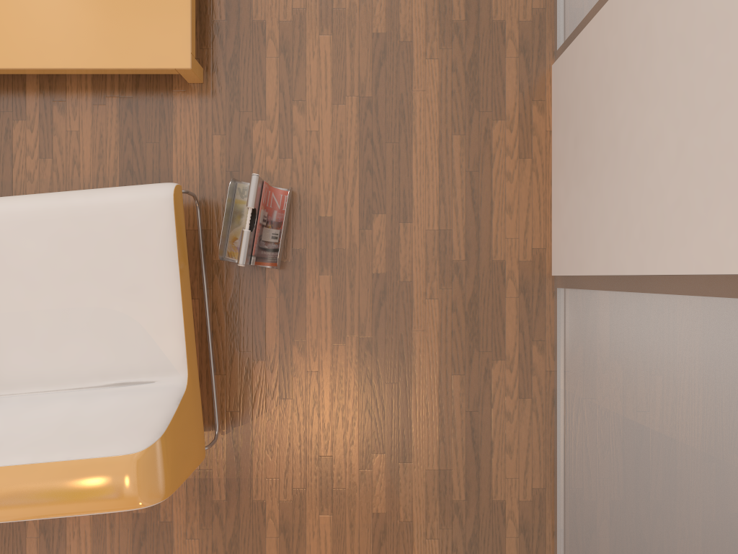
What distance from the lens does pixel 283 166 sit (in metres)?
2.13

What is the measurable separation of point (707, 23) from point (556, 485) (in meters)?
1.50

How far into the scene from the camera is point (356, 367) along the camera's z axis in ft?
7.00

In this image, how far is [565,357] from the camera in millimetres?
2048

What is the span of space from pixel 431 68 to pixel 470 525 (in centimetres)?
153

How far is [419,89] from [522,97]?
0.34m

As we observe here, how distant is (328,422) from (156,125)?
3.75 feet

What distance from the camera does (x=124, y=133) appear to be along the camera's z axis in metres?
2.13

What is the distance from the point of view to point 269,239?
2.12 m

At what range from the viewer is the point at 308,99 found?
213 centimetres

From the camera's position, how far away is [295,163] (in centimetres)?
213

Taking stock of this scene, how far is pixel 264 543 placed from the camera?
2132 mm

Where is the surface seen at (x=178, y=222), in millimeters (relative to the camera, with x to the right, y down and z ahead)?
(-541, -154, 1814)

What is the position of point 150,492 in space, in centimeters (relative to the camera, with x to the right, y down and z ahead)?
(-51, 50, 150)

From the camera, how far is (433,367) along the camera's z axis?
213 centimetres

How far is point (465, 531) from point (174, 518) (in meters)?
0.97

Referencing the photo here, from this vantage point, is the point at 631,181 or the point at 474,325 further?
the point at 474,325

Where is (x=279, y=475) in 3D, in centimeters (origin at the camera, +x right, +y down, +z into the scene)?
(-30, 66, 213)

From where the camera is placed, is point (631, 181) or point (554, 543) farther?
point (554, 543)

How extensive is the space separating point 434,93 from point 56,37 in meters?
1.20

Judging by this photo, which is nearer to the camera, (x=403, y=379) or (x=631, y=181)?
(x=631, y=181)
